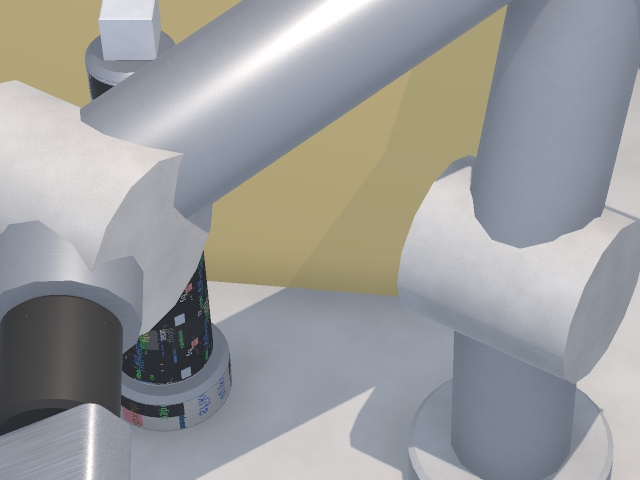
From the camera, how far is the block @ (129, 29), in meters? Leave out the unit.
1.05
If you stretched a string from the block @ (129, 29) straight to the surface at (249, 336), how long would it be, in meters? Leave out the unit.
0.32
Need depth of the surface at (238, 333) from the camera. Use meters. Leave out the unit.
1.30
